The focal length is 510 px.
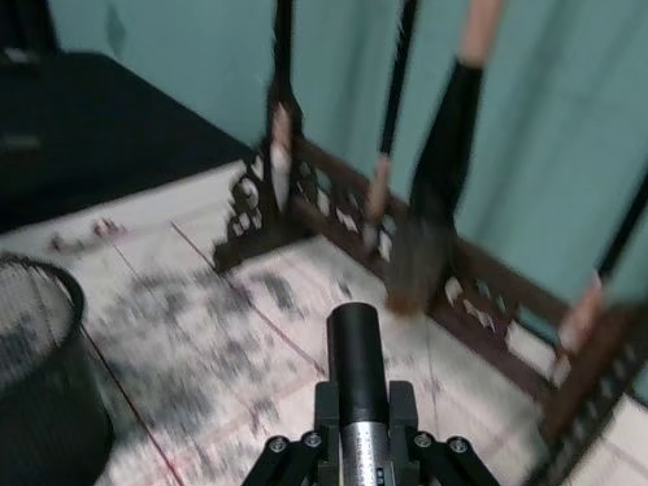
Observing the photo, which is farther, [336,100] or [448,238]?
[336,100]

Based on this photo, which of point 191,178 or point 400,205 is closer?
point 400,205

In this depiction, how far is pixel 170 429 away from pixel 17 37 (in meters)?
0.863

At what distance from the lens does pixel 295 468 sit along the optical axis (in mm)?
136

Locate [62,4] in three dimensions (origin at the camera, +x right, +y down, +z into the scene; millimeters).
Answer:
(-430, -393, 843)

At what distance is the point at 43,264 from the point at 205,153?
0.320 meters

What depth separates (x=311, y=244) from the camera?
42.9cm

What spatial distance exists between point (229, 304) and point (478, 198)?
0.198 meters

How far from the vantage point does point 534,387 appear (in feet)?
0.831

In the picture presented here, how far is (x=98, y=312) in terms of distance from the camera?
35.2cm

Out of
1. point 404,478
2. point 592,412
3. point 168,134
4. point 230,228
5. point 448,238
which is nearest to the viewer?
point 404,478

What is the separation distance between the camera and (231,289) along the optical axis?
38.0 cm

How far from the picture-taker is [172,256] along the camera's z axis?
40.4cm

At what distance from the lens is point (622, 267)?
31.3 centimetres

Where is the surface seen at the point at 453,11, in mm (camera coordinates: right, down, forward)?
(87, -156, 338)

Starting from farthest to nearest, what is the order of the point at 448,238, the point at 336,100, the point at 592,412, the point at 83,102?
the point at 83,102
the point at 336,100
the point at 448,238
the point at 592,412

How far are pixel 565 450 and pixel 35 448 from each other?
0.224 metres

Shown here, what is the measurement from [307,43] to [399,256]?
0.276 m

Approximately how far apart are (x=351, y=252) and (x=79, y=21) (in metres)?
0.729

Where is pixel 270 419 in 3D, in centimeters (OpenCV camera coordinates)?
(-3.0, 10.0, 29.3)

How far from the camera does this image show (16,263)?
0.808ft

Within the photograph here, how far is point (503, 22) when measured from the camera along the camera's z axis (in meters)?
0.316

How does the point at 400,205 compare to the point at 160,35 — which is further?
the point at 160,35
